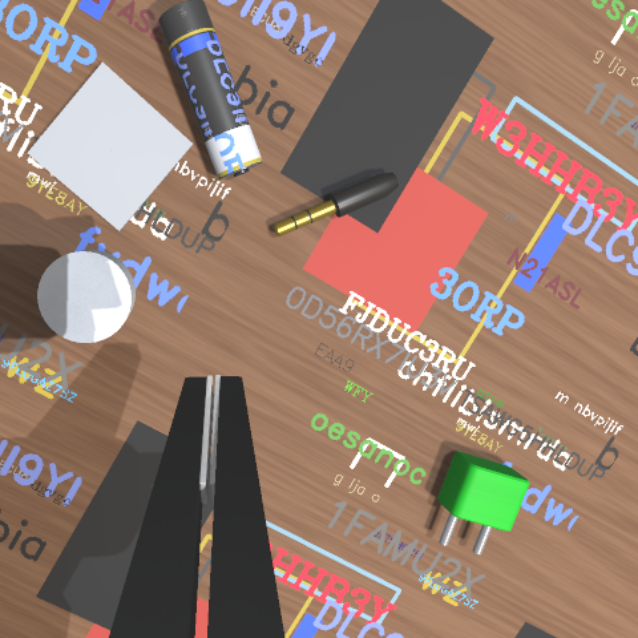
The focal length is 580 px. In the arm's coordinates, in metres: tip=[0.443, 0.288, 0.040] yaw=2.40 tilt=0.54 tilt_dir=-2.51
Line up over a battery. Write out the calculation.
Battery: pixel (210, 88)
Where the gripper would land: (200, 318)
Offset right in the picture ≈ 0.006 m
Offset up in the picture ≈ 0.100 m
Picture right, in the arm's axes = (cos(yaw), sin(yaw)) = (cos(2.40), sin(2.40)) = (-0.737, 0.675)
Picture up, in the arm's axes = (-sin(yaw), cos(yaw)) = (-0.675, -0.737)
Move = offset right × picture right + offset up × picture up = 0.006 × (-0.737, 0.675) + 0.100 × (-0.675, -0.737) = (-0.072, -0.070) m
Goal = tip + move = (0.443, 0.288) + (-0.072, -0.070) = (0.371, 0.218) m
Length of the move = √((-0.072)² + (-0.070)²) = 0.100 m
Lined up before moving (within 0.02 m)? 0.100 ≥ 0.02, so no
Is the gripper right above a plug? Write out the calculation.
Plug: pixel (343, 202)
Where the gripper would land: (200, 318)
Offset right in the picture ≈ 0.066 m
Offset up in the picture ≈ 0.052 m
Picture right, in the arm's axes = (cos(yaw), sin(yaw)) = (cos(2.40), sin(2.40)) = (-0.737, 0.675)
Picture up, in the arm's axes = (-sin(yaw), cos(yaw)) = (-0.675, -0.737)
Move = offset right × picture right + offset up × picture up = 0.066 × (-0.737, 0.675) + 0.052 × (-0.675, -0.737) = (-0.084, 0.006) m
Goal = tip + move = (0.443, 0.288) + (-0.084, 0.006) = (0.359, 0.294) m
Length of the move = √((-0.084)² + 0.006²) = 0.084 m
Lined up (within 0.02 m)? 0.084 ≥ 0.02, so no
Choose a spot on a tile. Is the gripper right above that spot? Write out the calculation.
Tile: pixel (110, 146)
Where the gripper would land: (200, 318)
Offset right in the picture ≈ -0.037 m
Offset up in the picture ≈ 0.079 m
Picture right, in the arm's axes = (cos(yaw), sin(yaw)) = (cos(2.40), sin(2.40)) = (-0.737, 0.675)
Picture up, in the arm's axes = (-sin(yaw), cos(yaw)) = (-0.675, -0.737)
Move = offset right × picture right + offset up × picture up = -0.037 × (-0.737, 0.675) + 0.079 × (-0.675, -0.737) = (-0.026, -0.083) m
Goal = tip + move = (0.443, 0.288) + (-0.026, -0.083) = (0.417, 0.205) m
Length of the move = √((-0.026)² + (-0.083)²) = 0.087 m
Lined up (within 0.02 m)? 0.087 ≥ 0.02, so no
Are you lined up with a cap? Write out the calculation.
Cap: pixel (87, 295)
Where the gripper would land: (200, 318)
Offset right in the picture ≈ -0.049 m
Offset up in the picture ≈ 0.015 m
Picture right, in the arm's axes = (cos(yaw), sin(yaw)) = (cos(2.40), sin(2.40)) = (-0.737, 0.675)
Picture up, in the arm's axes = (-sin(yaw), cos(yaw)) = (-0.675, -0.737)
Move = offset right × picture right + offset up × picture up = -0.049 × (-0.737, 0.675) + 0.015 × (-0.675, -0.737) = (0.026, -0.044) m
Goal = tip + move = (0.443, 0.288) + (0.026, -0.044) = (0.469, 0.244) m
Length of the move = √(0.026² + (-0.044)²) = 0.051 m
Lined up (within 0.02 m)? 0.051 ≥ 0.02, so no
